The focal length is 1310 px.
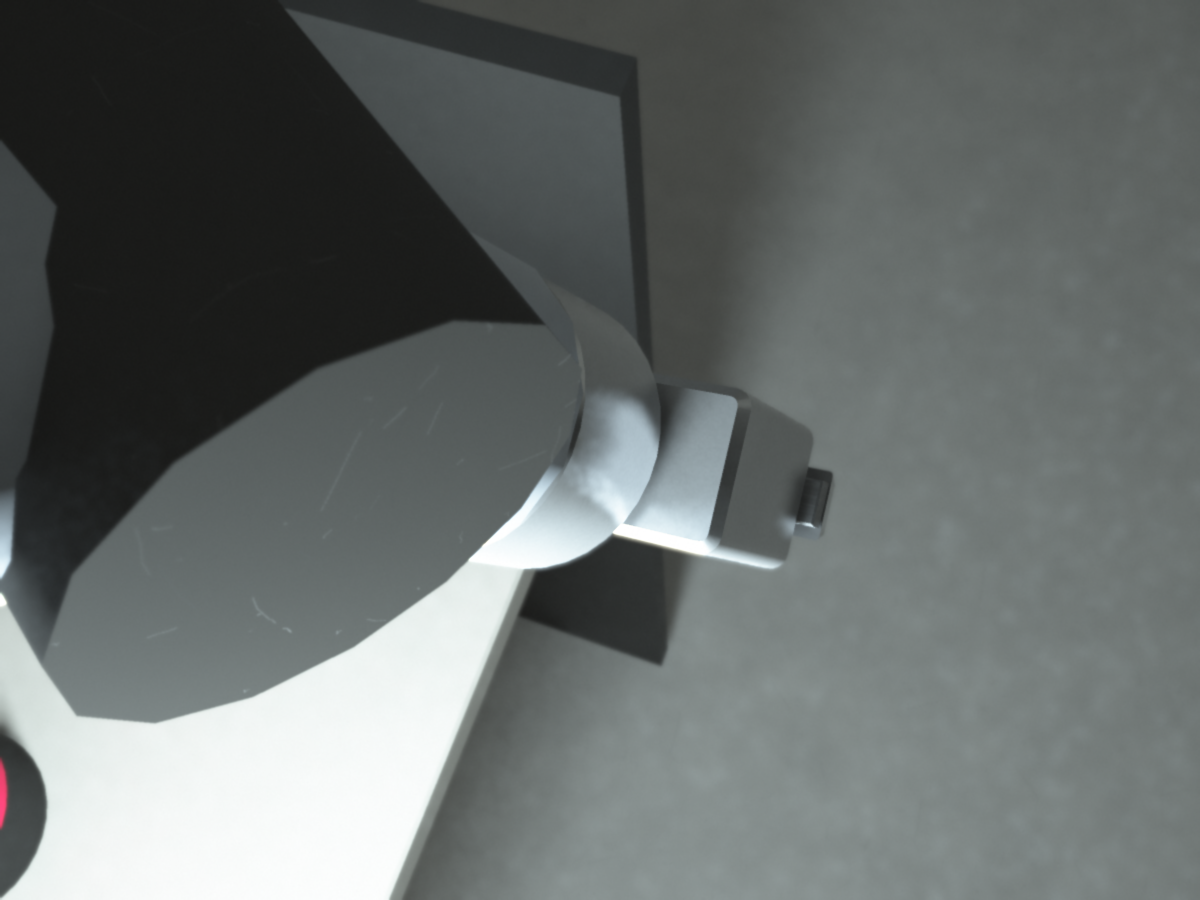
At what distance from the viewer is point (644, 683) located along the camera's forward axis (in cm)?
134.1

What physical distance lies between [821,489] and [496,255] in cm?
11.9

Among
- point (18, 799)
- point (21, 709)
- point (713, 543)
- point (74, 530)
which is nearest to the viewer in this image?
point (74, 530)

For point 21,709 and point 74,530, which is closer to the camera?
point 74,530

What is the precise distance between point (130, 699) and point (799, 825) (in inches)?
46.33

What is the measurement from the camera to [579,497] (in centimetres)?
25.7

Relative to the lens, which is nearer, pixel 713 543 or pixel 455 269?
pixel 455 269

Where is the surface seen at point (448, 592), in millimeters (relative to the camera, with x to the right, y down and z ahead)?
(-74, 69, 638)

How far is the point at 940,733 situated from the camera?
4.277ft

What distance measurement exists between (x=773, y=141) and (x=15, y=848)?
1.24 m

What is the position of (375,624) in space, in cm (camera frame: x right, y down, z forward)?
(-3.7, 2.8, 21.3)

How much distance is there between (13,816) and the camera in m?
0.58

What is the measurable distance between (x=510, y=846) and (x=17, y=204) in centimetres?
120.8

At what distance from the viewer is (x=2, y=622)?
25.41 inches

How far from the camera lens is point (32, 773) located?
1.984 ft

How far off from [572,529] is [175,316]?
129 millimetres

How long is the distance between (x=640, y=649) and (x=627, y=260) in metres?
0.76

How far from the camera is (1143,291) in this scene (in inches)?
58.34

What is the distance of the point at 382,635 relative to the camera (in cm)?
63.1

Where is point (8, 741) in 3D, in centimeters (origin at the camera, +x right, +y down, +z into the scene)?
(-27.4, 13.5, 60.6)

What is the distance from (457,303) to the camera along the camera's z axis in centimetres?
15.9

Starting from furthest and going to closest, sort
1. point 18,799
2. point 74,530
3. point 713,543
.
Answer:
point 18,799 > point 713,543 > point 74,530
